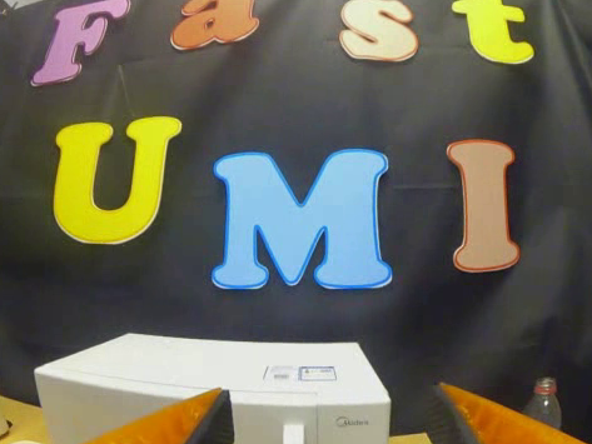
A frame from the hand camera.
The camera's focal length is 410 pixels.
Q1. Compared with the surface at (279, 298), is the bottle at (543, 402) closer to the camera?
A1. yes

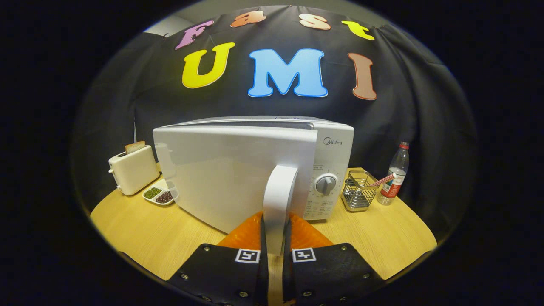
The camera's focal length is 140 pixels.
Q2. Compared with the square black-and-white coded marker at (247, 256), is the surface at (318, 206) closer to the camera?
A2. no

